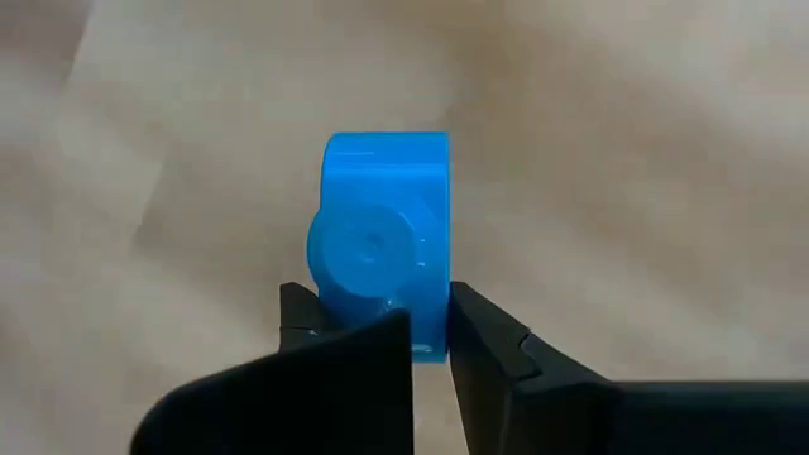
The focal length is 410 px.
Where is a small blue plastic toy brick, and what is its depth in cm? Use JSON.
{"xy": [377, 248], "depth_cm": 8.3}
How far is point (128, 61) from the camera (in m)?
0.161
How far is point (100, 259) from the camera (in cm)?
17.8
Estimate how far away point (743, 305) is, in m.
0.150
